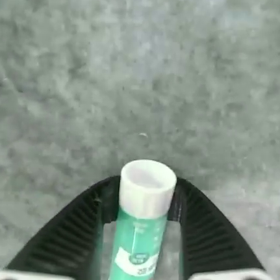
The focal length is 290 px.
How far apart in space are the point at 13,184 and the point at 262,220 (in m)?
0.11

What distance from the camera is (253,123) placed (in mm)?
106

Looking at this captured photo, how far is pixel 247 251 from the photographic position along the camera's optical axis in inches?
3.37

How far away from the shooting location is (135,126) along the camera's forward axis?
0.359 feet

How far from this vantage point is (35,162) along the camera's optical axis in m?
0.12

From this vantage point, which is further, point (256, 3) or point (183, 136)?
point (183, 136)

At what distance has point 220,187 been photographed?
0.12 m

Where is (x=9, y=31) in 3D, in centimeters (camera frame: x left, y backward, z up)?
(4.2, -9.7, 3.5)

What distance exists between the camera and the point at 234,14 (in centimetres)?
9.0

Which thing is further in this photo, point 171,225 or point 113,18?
point 171,225

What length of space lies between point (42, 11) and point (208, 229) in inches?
3.44

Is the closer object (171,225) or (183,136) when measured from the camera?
(183,136)

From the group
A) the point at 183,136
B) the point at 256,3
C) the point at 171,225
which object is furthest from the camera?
the point at 171,225

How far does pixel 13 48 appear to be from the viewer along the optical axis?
0.324 feet

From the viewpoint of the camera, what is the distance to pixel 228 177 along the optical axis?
117mm

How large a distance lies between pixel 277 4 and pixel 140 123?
0.193 ft

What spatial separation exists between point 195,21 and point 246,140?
47 millimetres

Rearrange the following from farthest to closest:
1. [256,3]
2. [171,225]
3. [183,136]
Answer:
[171,225] → [183,136] → [256,3]

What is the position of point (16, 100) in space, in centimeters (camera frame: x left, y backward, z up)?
(4.4, -10.7, 1.4)

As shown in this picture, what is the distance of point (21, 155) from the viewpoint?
118 millimetres

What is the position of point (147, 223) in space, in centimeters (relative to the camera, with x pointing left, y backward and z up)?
(-0.3, -10.9, -3.1)

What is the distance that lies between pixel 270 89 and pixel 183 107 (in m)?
0.03
